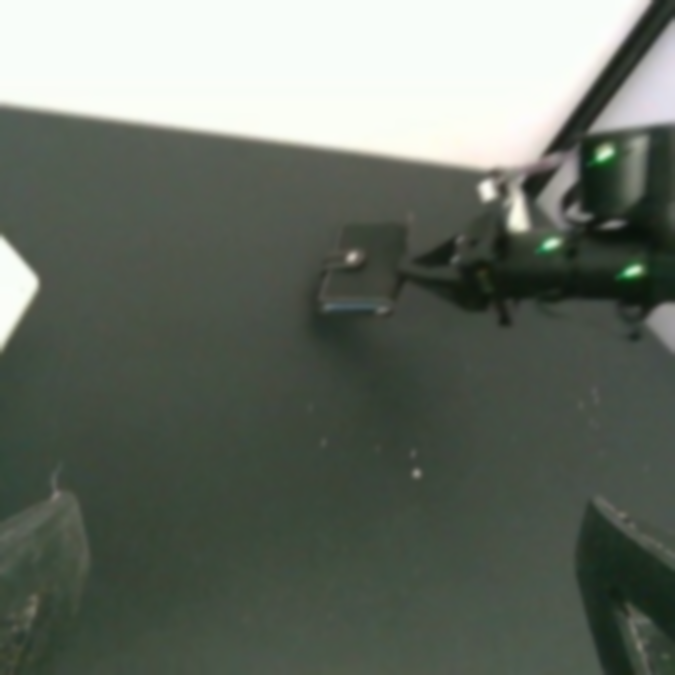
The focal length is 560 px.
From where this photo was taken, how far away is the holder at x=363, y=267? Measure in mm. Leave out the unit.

518

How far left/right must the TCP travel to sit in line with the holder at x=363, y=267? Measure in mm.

right: 26

